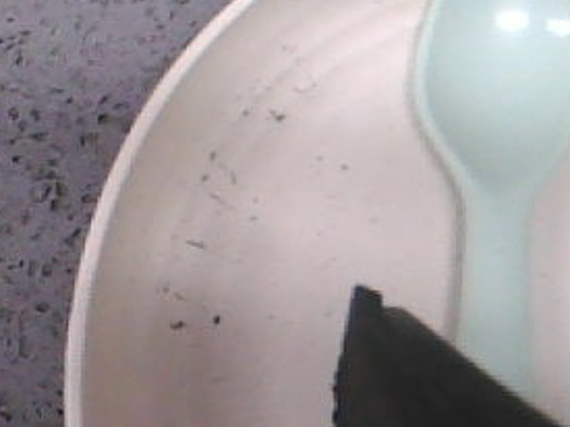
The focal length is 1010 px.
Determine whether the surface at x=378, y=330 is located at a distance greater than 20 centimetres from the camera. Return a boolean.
False

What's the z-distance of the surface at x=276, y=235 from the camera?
21.4 centimetres.

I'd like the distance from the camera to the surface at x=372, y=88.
22.0 centimetres.

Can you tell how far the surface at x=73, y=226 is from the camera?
21.5 centimetres.

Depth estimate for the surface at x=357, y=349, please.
11.3 centimetres.

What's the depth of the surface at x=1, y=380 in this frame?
20.8 centimetres.

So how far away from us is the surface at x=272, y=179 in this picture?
21.5 centimetres.

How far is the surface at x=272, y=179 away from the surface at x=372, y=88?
2.9 centimetres.

